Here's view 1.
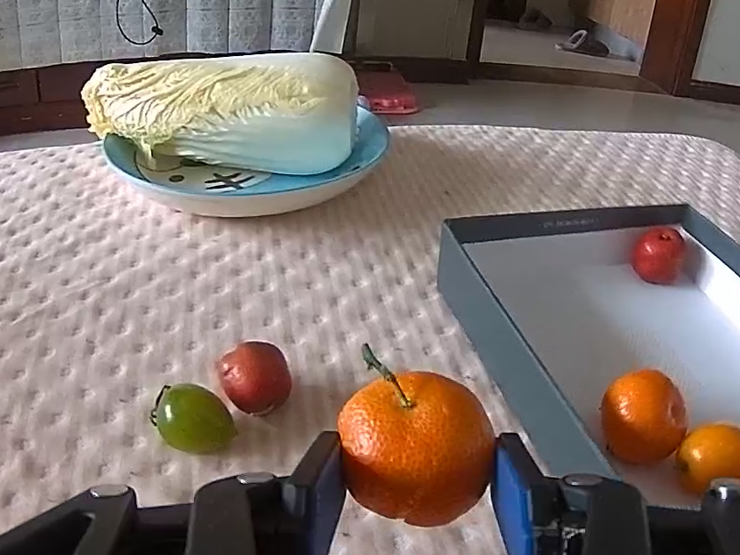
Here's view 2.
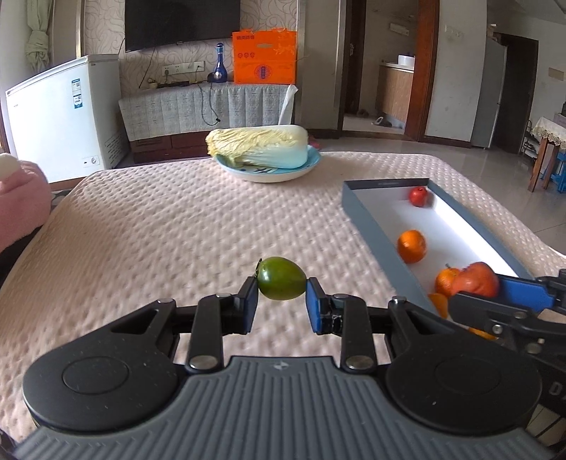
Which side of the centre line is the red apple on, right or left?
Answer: right
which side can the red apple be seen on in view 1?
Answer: left
